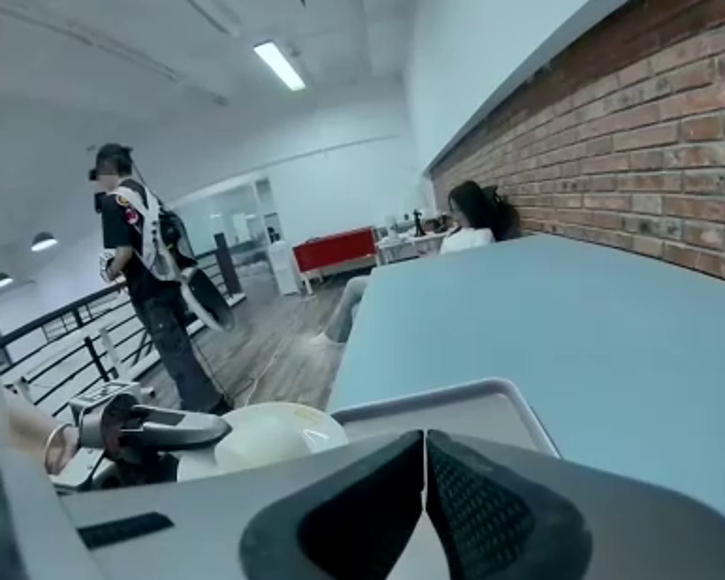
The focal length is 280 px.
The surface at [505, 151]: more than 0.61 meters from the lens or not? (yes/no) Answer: Yes.
